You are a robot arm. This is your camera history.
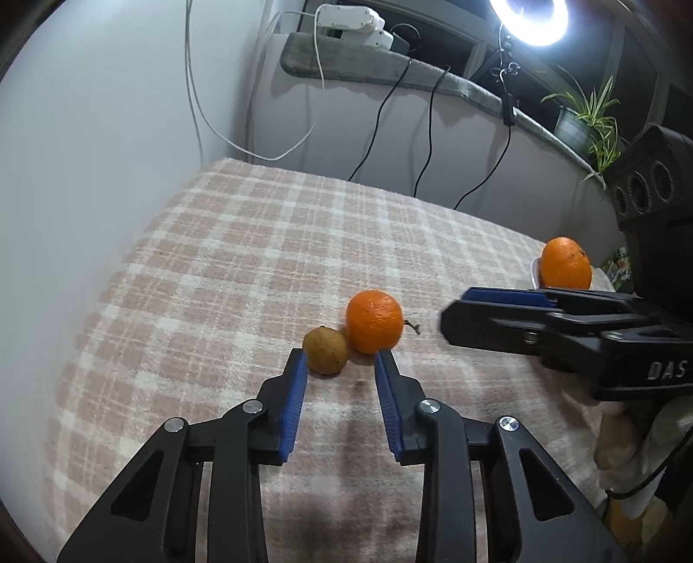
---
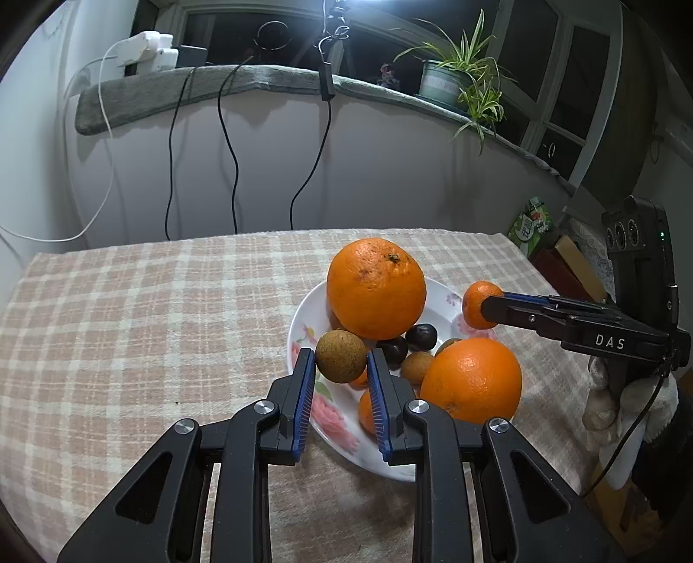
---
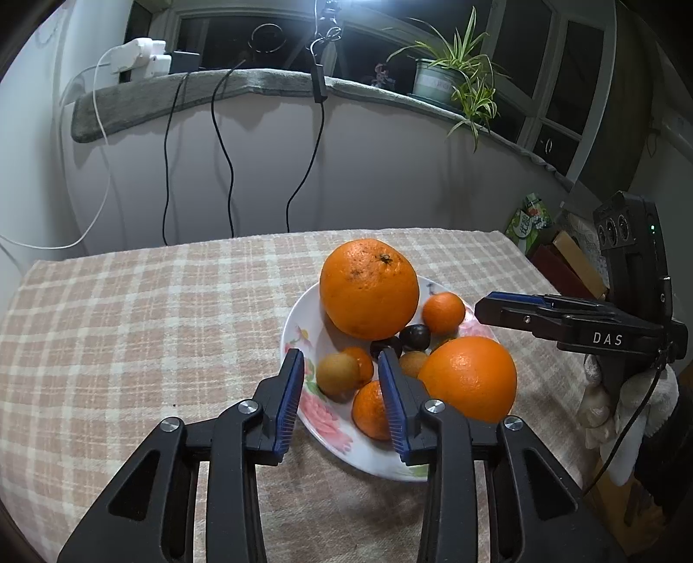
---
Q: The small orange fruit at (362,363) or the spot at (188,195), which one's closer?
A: the small orange fruit at (362,363)
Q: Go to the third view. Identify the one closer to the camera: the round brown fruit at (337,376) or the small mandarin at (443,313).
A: the round brown fruit
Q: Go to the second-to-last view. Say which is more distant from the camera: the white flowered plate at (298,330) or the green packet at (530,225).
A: the green packet
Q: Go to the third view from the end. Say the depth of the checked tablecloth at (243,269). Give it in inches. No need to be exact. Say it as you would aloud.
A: seven inches
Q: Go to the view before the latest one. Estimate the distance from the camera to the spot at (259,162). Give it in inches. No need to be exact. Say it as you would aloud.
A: sixteen inches
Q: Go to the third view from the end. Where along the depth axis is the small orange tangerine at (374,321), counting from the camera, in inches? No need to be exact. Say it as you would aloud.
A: six inches
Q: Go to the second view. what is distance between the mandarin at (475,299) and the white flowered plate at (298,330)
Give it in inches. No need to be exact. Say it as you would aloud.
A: five inches
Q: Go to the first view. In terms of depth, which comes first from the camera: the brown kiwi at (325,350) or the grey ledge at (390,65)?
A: the brown kiwi
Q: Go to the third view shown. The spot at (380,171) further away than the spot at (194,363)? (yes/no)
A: yes
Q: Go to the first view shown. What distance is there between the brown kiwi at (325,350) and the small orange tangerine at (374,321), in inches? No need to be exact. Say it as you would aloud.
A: one inch
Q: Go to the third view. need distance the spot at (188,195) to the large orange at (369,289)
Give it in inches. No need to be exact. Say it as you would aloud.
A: fifteen inches
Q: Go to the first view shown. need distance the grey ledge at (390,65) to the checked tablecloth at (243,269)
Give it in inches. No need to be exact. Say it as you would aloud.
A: sixteen inches
